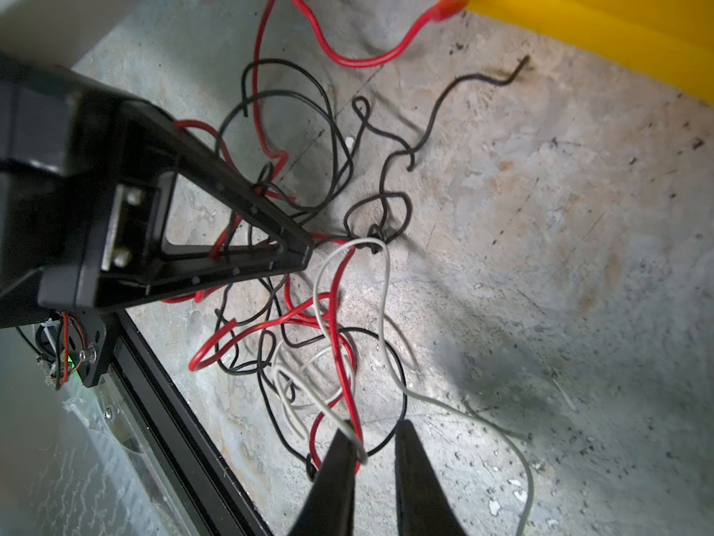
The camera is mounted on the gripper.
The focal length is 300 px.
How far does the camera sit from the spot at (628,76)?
0.093m.
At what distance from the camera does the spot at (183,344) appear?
0.224m.
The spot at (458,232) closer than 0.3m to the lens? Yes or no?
Yes.
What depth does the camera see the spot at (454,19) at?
0.120m.
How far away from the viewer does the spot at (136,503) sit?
0.255m.
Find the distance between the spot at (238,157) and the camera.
0.188m.
